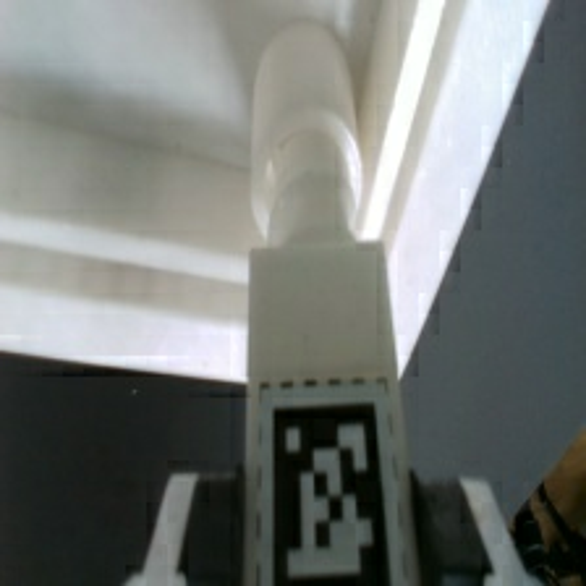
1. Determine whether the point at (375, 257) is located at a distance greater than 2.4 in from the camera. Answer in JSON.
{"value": true}
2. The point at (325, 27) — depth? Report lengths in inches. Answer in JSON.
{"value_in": 4.9}
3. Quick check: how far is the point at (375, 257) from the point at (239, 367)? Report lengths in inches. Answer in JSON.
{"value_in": 3.3}
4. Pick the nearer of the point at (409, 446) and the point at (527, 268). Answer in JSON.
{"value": "point at (527, 268)"}
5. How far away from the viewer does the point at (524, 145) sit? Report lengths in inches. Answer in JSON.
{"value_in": 6.1}
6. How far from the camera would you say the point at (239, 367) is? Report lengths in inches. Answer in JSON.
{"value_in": 6.1}
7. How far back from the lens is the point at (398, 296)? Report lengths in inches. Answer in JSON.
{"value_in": 5.6}
